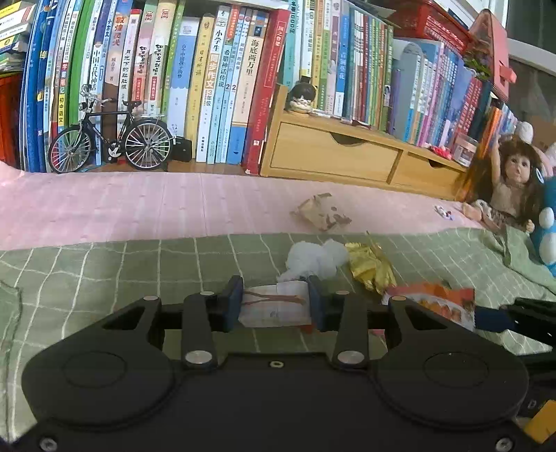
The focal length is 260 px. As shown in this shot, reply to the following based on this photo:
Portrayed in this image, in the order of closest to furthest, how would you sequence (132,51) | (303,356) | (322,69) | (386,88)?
(303,356) → (132,51) → (322,69) → (386,88)

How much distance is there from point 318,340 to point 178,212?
0.171 meters

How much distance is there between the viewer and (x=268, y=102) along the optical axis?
315 mm

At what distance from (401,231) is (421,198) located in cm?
18.4

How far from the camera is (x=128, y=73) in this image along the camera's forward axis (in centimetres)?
25.0

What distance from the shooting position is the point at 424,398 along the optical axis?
0.039 metres

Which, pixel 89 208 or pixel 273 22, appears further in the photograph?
pixel 273 22

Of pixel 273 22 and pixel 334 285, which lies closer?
pixel 334 285

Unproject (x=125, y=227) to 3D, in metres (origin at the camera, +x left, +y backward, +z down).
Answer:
(0.129, -0.200, 0.006)

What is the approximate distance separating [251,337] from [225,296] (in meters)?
0.056

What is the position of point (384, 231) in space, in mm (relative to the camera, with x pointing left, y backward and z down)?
(-130, -295, 13)

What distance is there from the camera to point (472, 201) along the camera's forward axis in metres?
0.494

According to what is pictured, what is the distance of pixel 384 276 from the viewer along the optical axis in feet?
0.618

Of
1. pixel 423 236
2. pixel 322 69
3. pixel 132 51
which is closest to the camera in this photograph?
pixel 132 51

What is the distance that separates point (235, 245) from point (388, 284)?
0.128 meters

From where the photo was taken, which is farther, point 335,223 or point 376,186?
point 376,186

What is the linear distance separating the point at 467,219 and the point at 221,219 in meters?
0.466

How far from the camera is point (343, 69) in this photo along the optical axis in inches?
14.53

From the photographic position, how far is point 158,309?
3.34 inches

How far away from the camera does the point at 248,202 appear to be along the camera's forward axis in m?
0.285

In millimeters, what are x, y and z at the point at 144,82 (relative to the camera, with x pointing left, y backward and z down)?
(167, -270, -176)

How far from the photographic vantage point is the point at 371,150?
15.91 inches

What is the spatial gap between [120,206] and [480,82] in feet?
2.373
